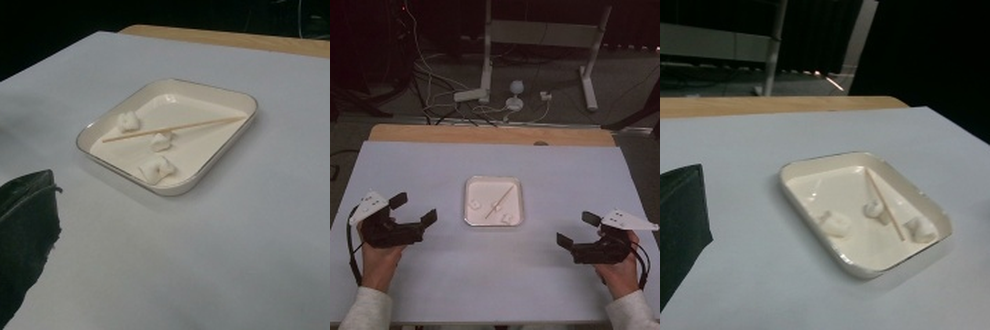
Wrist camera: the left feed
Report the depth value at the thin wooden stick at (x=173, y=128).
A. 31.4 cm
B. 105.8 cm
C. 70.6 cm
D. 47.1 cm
A
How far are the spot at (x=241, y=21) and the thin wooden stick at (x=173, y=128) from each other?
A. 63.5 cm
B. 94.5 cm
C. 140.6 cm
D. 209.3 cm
C
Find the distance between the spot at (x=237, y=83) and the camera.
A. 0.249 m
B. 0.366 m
B
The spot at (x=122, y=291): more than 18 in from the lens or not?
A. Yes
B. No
B
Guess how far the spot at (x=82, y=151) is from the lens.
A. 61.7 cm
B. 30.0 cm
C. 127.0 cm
B
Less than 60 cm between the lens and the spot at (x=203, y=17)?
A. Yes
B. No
B
